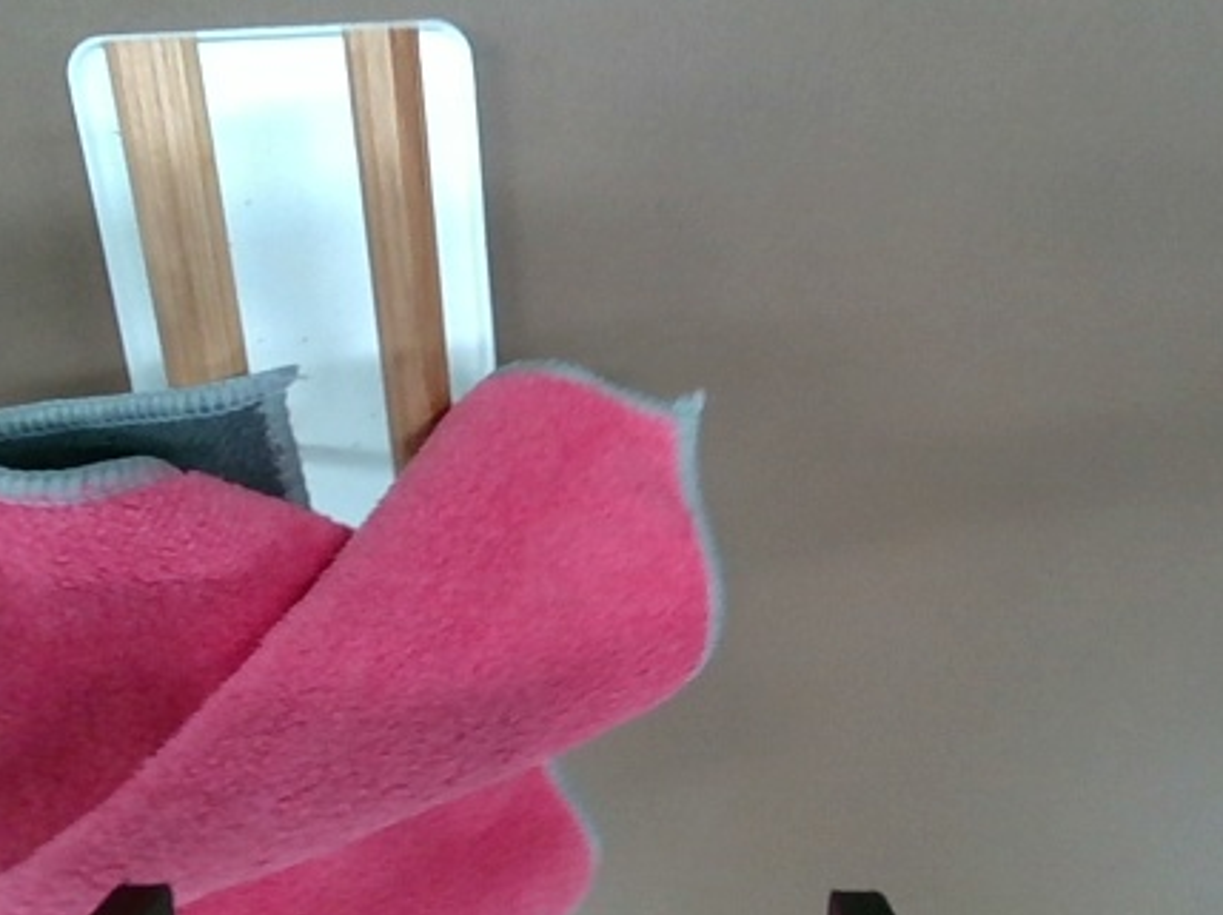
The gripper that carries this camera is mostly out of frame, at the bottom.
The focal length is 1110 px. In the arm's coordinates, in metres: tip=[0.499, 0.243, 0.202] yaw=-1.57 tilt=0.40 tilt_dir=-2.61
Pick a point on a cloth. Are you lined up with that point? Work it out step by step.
Cloth: at (229, 679)
Spot straight below the gripper: (460, 695)
Offset right in the picture: about -0.041 m
Offset up in the picture: about 0.013 m
Picture right, in the arm's axes = (cos(yaw), sin(yaw)) = (cos(-1.57), sin(-1.57)) = (0.001, -1.000)
Picture up, in the arm's axes = (-sin(yaw), cos(yaw)) = (1.000, 0.001)
Move = offset right * picture right + offset up * picture up = -0.041 * (0.001, -1.000) + 0.013 * (1.000, 0.001) = (0.013, 0.041) m
Goal = tip + move = (0.499, 0.243) + (0.013, 0.041) = (0.512, 0.284) m
Length of the move = sqrt(0.013^2 + 0.041^2) = 0.043 m
Lined up (within 0.02 m)? 0.043 >= 0.02, so no
